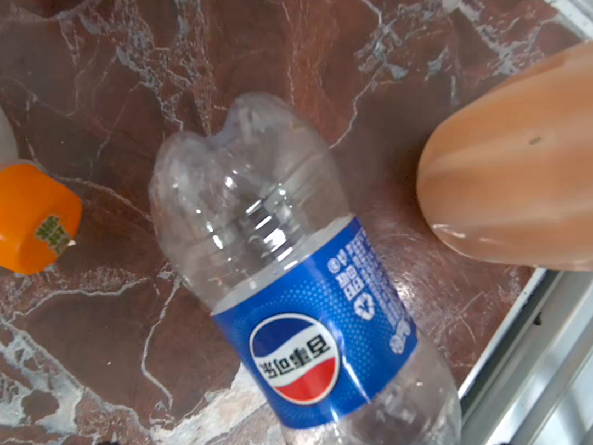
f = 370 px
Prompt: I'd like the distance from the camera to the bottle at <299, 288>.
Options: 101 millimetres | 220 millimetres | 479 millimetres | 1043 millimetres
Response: 101 millimetres

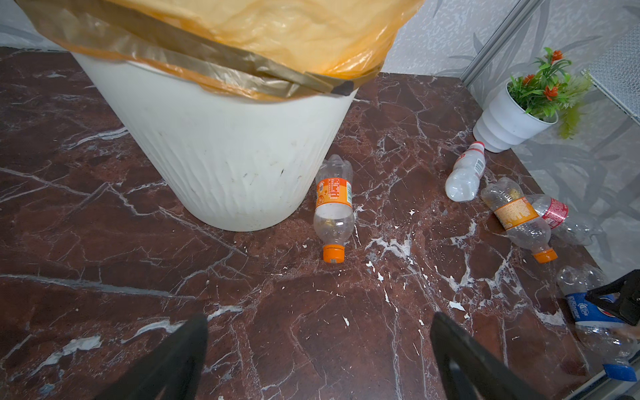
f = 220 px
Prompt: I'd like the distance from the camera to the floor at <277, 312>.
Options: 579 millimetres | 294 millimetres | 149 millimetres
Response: 294 millimetres

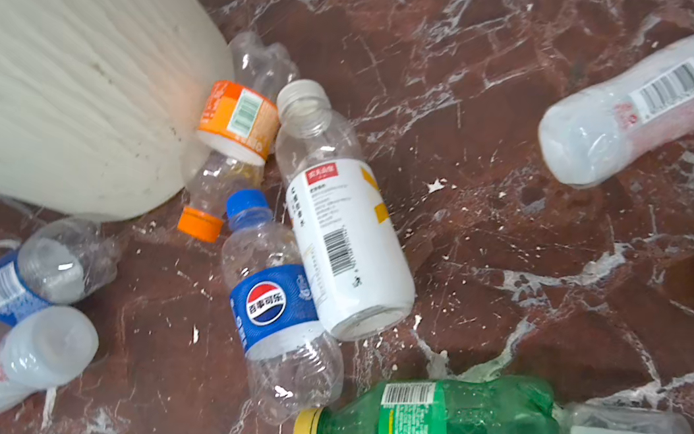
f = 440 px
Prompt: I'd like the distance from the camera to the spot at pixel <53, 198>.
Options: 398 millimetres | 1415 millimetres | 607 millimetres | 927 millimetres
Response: 398 millimetres

